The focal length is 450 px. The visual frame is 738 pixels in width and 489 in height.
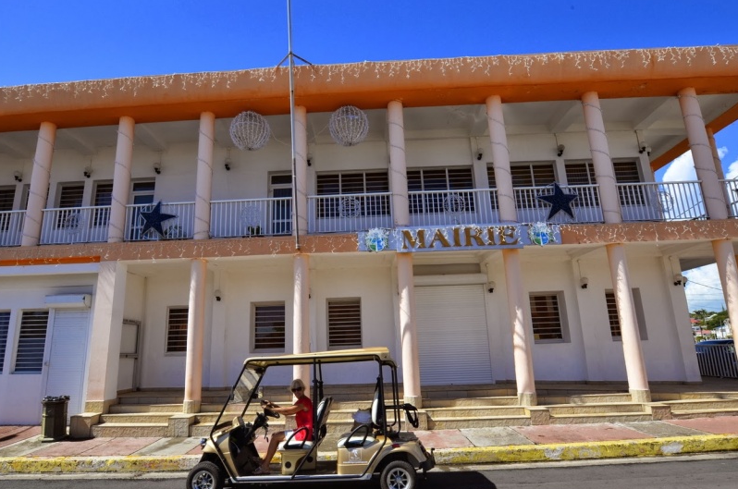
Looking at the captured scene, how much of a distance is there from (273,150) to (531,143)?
7.82 m

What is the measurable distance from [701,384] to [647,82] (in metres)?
8.08

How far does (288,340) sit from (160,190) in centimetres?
602

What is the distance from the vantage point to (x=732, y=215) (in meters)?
11.8

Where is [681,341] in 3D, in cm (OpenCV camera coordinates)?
(852, 267, 1286)

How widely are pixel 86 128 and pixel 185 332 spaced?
20.9 feet

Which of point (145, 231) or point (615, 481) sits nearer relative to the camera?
point (615, 481)

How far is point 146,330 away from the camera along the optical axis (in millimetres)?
12328

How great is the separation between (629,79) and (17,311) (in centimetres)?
1638

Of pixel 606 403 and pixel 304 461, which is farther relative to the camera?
pixel 606 403

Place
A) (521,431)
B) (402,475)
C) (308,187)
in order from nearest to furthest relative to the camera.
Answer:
(402,475) < (521,431) < (308,187)

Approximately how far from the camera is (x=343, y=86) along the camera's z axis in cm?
1119

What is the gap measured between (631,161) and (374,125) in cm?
793

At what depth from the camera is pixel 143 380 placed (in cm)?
1198

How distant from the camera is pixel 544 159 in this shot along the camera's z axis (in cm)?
1389

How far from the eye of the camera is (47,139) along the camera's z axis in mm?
11389

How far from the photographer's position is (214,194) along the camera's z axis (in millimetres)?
13267

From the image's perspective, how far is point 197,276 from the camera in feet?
34.7

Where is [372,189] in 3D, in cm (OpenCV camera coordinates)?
(7, -167, 1363)

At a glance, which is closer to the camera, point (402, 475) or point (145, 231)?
point (402, 475)

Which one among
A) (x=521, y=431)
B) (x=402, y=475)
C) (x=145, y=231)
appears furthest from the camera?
(x=145, y=231)

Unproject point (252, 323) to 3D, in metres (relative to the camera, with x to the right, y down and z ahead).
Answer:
(-3.29, 2.25, 12.49)

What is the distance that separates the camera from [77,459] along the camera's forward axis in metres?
7.47
